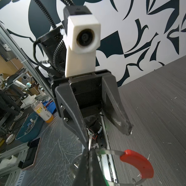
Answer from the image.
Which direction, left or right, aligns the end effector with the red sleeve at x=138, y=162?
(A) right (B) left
A
